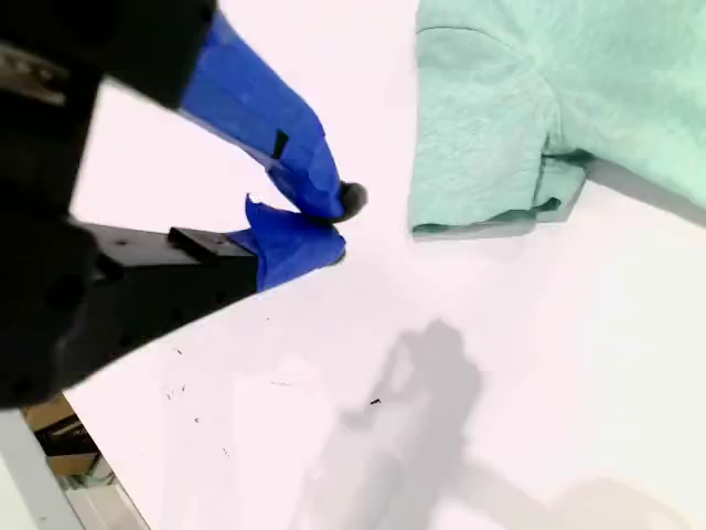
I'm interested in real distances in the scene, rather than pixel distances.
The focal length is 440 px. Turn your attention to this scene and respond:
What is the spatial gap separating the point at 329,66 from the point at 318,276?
0.116 metres

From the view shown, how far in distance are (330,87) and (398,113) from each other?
0.171ft

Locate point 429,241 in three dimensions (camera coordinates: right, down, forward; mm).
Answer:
(30, -12, 178)

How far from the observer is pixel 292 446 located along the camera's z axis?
0.198 meters

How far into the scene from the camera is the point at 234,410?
22.6cm

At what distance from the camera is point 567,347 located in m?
0.139

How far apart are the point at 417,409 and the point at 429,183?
8.9 centimetres

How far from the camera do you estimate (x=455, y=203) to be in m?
0.166

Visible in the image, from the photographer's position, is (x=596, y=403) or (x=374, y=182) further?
(x=374, y=182)

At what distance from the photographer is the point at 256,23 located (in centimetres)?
28.4

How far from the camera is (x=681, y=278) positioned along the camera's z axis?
0.125 meters

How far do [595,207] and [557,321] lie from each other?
1.57 inches

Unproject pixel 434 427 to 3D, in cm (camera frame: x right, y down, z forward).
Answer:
(2.9, 5.8, 16.0)

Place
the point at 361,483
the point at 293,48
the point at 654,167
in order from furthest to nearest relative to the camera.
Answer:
the point at 293,48, the point at 361,483, the point at 654,167

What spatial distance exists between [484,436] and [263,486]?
11.4 centimetres

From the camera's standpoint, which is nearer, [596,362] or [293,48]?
[596,362]

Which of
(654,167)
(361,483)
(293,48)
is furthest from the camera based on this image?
(293,48)

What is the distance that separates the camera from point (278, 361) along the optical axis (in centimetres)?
21.3

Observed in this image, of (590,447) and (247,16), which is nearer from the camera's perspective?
(590,447)

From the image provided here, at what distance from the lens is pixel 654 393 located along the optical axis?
12.3cm

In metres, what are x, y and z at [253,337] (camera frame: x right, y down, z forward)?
(-0.054, 0.035, 0.227)

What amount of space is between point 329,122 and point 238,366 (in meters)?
0.136

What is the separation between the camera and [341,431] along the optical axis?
184 millimetres
